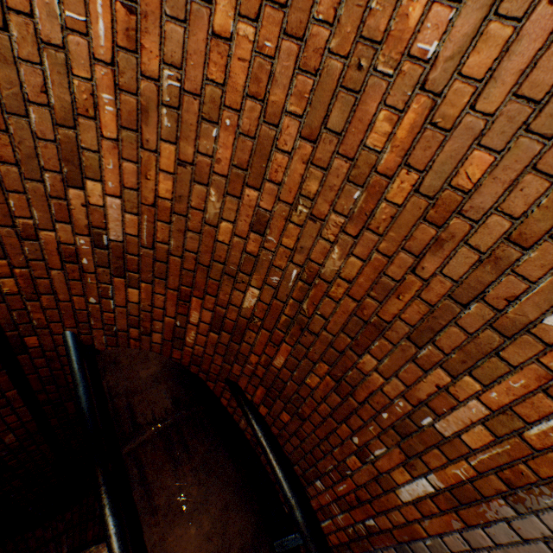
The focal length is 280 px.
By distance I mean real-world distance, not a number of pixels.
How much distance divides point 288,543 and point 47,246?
2.61m

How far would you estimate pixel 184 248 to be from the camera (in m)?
1.77

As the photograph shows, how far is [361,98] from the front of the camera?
3.59 feet

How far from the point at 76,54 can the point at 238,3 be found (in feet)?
2.31

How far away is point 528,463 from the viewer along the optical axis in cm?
117

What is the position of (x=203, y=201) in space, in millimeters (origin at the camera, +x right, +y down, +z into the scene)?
(-411, -420, 1555)

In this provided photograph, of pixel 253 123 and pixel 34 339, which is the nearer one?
pixel 253 123

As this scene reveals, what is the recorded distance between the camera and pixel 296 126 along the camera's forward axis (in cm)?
123

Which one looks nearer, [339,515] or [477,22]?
[477,22]

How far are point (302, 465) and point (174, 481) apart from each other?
109 cm

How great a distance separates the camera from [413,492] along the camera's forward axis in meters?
1.64

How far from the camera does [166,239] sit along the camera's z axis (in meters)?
1.74

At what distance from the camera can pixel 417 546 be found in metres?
1.71

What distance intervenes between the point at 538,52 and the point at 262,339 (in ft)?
6.24

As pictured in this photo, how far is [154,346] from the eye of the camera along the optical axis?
2.46 metres

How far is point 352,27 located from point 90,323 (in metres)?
2.51

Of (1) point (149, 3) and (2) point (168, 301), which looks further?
(2) point (168, 301)

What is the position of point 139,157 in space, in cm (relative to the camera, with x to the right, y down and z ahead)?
(-71, -61, 143)

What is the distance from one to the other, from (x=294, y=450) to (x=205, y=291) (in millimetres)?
1660

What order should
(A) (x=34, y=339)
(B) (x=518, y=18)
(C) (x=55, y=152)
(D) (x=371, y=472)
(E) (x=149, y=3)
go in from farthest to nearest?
1. (A) (x=34, y=339)
2. (D) (x=371, y=472)
3. (C) (x=55, y=152)
4. (E) (x=149, y=3)
5. (B) (x=518, y=18)

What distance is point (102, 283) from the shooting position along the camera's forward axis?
6.47ft

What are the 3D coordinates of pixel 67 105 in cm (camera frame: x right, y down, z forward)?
(-95, -78, 126)

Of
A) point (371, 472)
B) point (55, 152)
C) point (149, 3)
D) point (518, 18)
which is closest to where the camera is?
point (518, 18)
